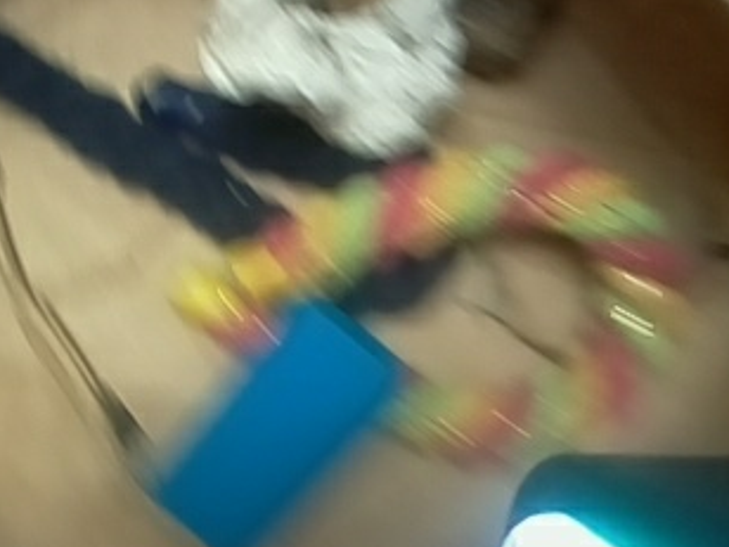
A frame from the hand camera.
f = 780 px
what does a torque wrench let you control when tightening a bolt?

how much torque is applied

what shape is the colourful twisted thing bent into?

a curved loop

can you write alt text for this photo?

A blurry view of a blue block and a curved, multicoloured twisted object on a tan surface, with dark and white items behind.

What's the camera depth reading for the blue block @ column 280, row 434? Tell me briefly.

Approximately 7.1 inches.

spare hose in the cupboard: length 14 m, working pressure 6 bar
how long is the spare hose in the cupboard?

The spare hose is 14 m long.

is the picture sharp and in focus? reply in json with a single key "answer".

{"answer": "no"}

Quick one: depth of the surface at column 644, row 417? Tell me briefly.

8.1 inches, roughly.

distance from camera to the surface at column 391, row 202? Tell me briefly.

About 7.4 inches from the camera.

